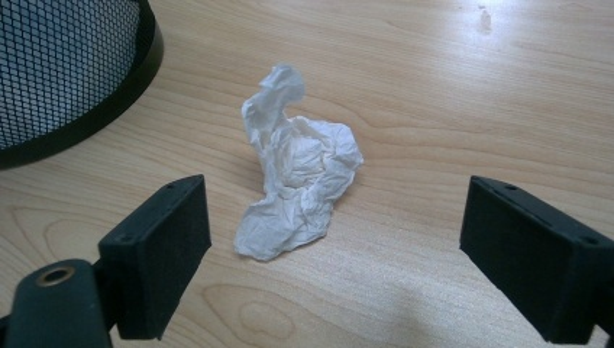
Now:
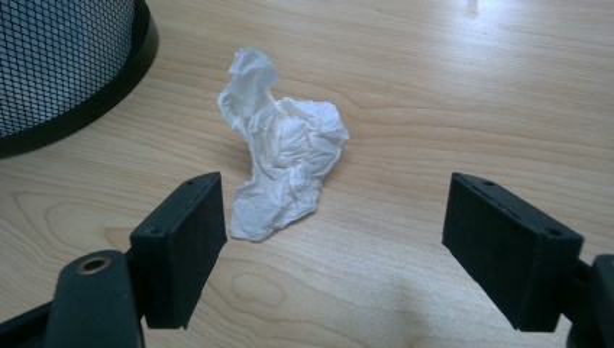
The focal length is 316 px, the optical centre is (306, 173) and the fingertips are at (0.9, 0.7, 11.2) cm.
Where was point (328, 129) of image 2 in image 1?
[343, 152]
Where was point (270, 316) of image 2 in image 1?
out of view
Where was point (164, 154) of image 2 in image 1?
[169, 170]
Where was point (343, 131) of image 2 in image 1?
[358, 154]
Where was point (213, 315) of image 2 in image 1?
[218, 346]
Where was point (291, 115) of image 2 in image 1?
[304, 134]
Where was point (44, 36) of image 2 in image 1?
[47, 48]
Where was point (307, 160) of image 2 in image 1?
[321, 182]
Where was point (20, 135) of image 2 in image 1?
[20, 147]
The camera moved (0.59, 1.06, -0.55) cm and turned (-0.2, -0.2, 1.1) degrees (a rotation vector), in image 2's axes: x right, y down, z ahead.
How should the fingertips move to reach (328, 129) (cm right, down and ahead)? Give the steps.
Match in image 1: (343, 152)
Lens distortion: small
Corrected for the turn = (343, 152) rotated by (0.2, 0.2, -1.1) degrees = (344, 150)
Shift in y = 150 - 129 = 21 px
Pixels from centre = 150 - 173 = -23 px
Depth = (focal length × move down - pixels from centre × move ahead) / shift = (316 × 1.06 - (-23) × (-0.55)) / 21 = (334.96 - 12.65) / 21 = 322.31 / 21 = 15.3 cm
Right of the camera = (x - centre x) × depth / focal length = (328 - 306) × 15.3 / 316 = 1.1 cm
Down from the camera = (y - centre y) × depth / focal length = (129 - 173) × 15.3 / 316 = -2.1 cm
From the fingertips = (right, down, depth) - fingertips = (1.1, -2.1, 15.3) - (0.9, 0.7, 11.2) = (0.2, -2.8, 4.1) cm
Is that point where the fingertips would close? no
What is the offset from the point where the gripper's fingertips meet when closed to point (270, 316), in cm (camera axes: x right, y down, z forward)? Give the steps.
Match in image 1: out of view, so can't triangulate
Depth ≈ 13.0 cm
Right of the camera = (x - centre x) × depth / focal length = (270 - 306) × 13.0 / 316 = -1.5 cm
Down from the camera = (y - centre y) × depth / focal length = (316 - 173) × 13.0 / 316 = 5.9 cm
From the fingertips = (right, down, depth) - fingertips = (-1.5, 5.9, 13.0) - (0.9, 0.7, 11.2) = (-2.4, 5.2, 1.8) cm
Is that point where the fingertips would close? no
